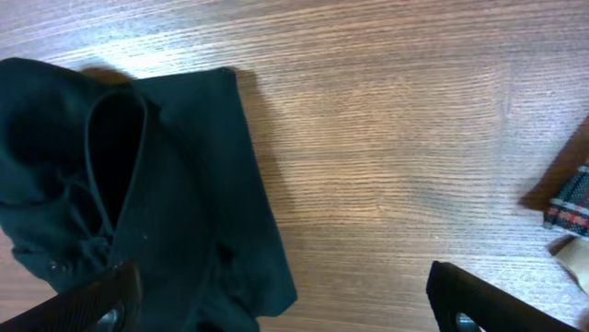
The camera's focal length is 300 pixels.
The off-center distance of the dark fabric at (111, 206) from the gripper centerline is 5.0 in left.
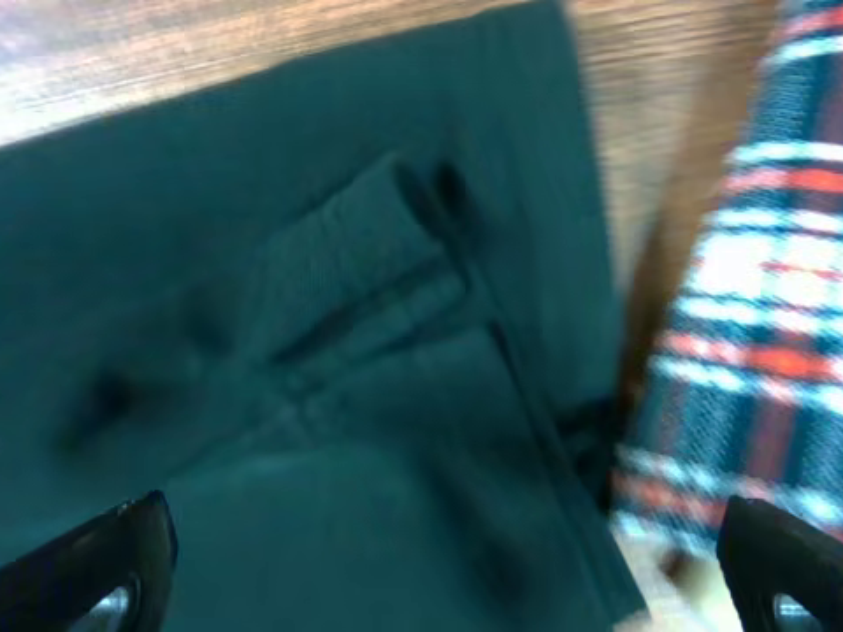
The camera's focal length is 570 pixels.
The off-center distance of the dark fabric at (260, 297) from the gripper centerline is 2.1 in left.
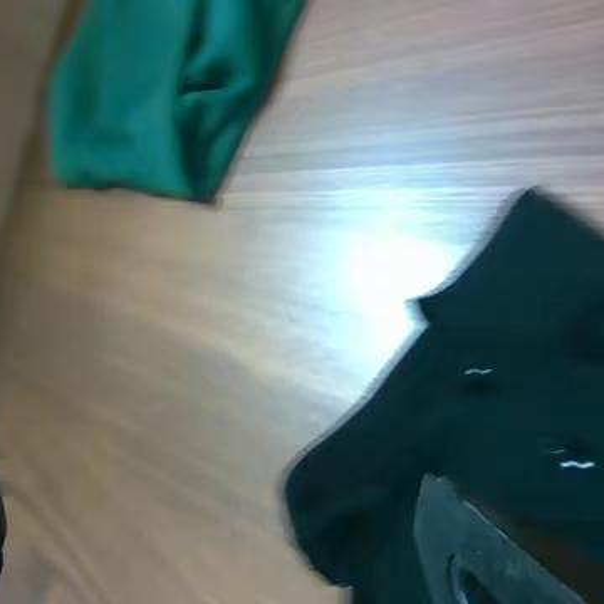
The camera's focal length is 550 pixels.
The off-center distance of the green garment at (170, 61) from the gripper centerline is 1.7 in left.
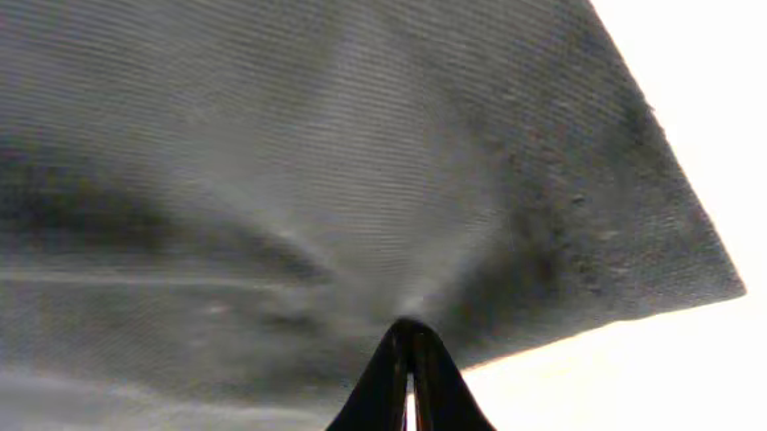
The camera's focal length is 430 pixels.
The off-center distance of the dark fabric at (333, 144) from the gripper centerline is 0.6 in left.
